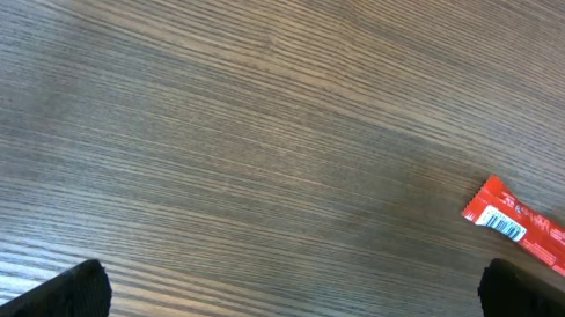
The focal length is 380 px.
How far is point (402, 238) from me, looking through this camera? Answer: 250 mm
Quick sanity check: point (257, 104) more than 100 mm out from the camera? Reply YES or NO. Answer: YES
What's the z-distance of point (35, 110) from the camera? Answer: 199 mm
